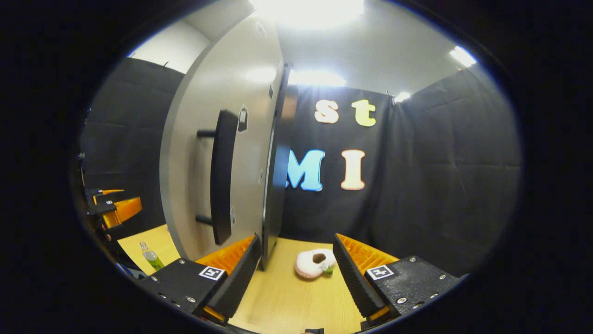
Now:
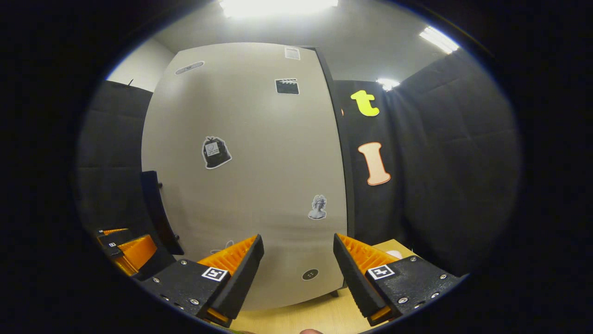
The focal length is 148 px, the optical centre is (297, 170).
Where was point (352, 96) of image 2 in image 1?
[352, 104]
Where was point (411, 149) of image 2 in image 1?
[394, 164]
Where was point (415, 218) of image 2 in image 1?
[379, 232]
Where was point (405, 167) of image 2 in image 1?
[383, 180]
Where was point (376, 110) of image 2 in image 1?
[372, 121]
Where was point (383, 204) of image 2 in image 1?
[350, 209]
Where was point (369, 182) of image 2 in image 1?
[343, 185]
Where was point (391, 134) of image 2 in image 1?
[380, 146]
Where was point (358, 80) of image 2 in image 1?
[365, 89]
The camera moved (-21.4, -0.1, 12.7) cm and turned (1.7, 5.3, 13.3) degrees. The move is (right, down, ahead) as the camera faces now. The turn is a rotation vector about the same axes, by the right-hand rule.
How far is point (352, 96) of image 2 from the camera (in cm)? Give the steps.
Match in image 1: (352, 104)
Lens distortion: too large to triangulate
Depth by eye ≈ 95.2 cm
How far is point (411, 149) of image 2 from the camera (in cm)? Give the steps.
Match in image 1: (394, 164)
Lens distortion: too large to triangulate
Depth by eye ≈ 75.1 cm
